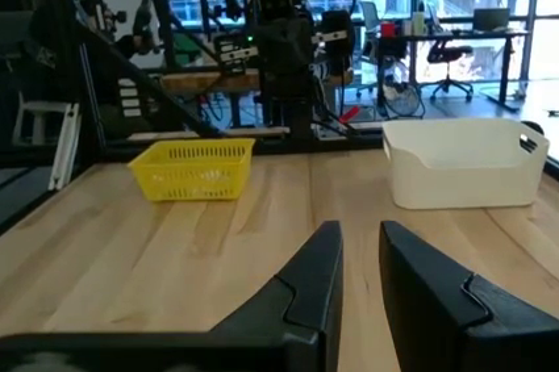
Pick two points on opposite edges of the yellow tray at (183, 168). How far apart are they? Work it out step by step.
True span ≈ 14.9 cm
Opposite edges: (133, 172), (249, 168)
Span in pixels = √((249 - 133)² + (172 - 168)²) = 116 px
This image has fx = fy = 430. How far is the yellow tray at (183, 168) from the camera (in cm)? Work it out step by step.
Depth = focal length × true span / span in pixels = 430 × 14.9 / 116 = 55.2 cm
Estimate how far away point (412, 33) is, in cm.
396.2
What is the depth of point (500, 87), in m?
4.392
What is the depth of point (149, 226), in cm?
51.8
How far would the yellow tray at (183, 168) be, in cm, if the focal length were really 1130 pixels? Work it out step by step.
Depth = focal length × true span / span in pixels = 1130 × 14.9 / 116 = 145.1 cm
